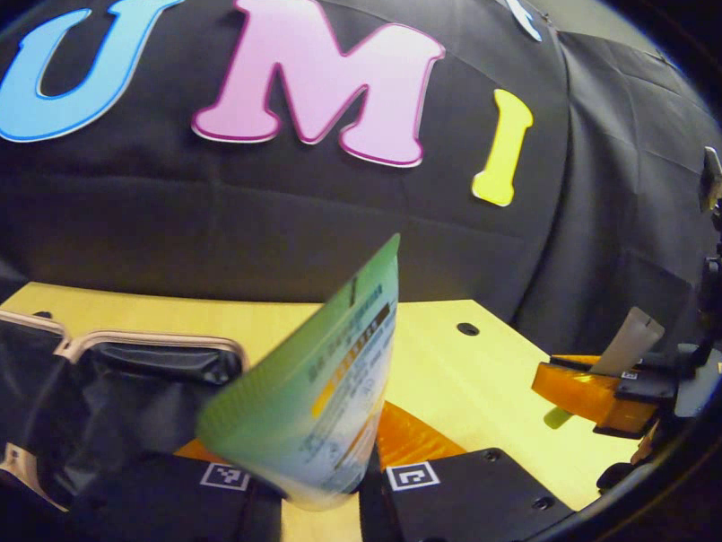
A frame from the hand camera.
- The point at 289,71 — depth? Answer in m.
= 0.295
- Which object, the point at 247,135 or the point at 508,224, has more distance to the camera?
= point at 508,224
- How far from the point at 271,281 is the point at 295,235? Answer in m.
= 0.112
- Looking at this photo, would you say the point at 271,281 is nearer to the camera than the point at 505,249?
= yes
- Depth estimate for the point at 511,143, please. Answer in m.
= 0.523
